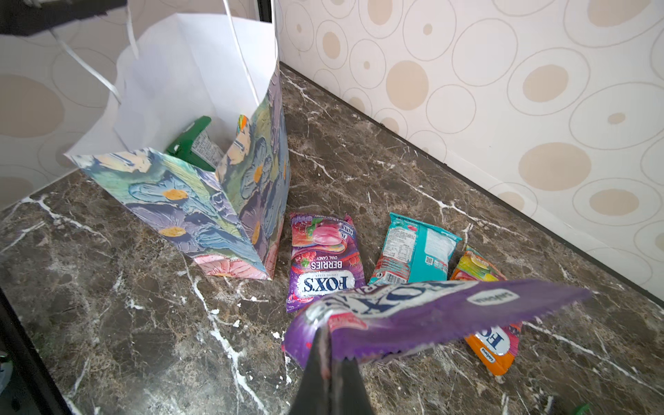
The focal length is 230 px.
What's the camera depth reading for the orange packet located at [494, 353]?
13.4 in
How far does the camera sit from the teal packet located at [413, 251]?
15.8 in
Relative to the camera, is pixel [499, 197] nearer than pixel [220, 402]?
no
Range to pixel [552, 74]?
14.9 in
